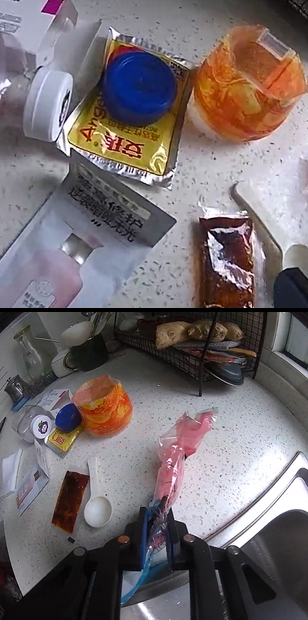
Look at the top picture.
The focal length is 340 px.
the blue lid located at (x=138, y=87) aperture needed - 1.7 inches
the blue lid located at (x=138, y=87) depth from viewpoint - 7.2 inches
